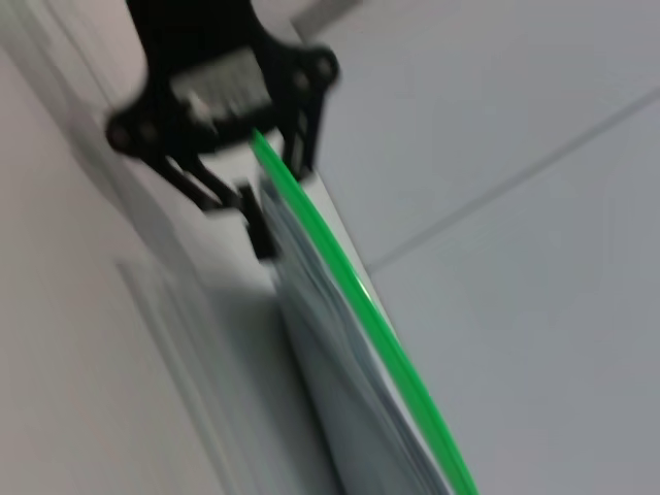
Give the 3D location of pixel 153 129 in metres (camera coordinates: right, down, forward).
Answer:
(-0.067, -0.044, 0.229)

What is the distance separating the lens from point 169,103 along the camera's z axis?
0.224 metres

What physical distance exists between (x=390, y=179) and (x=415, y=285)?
13.4cm

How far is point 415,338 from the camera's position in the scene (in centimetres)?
60.8

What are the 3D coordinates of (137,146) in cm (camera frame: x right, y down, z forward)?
(-7.4, -3.8, 23.2)

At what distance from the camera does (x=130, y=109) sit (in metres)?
0.226

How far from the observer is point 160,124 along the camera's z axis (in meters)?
0.228

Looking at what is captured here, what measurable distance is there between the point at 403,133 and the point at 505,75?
124 mm

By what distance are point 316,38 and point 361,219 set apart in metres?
0.303

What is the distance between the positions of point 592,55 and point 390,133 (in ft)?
0.733

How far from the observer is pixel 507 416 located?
1.764 ft

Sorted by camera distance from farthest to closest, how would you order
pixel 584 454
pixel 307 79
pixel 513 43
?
pixel 513 43, pixel 584 454, pixel 307 79

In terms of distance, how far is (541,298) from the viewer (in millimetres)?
556

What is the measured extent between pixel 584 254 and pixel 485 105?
0.674 feet

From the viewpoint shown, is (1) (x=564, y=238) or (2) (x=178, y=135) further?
(1) (x=564, y=238)

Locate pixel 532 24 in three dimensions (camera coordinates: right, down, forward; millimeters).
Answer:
(212, -244, 684)

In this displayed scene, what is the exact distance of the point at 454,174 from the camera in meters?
0.654

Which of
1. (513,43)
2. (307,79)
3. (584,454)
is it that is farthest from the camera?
(513,43)

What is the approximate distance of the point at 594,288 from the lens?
1.760 ft

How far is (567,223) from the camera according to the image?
57.2 cm

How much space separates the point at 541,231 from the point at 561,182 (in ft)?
0.173

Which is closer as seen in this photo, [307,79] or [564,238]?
[307,79]
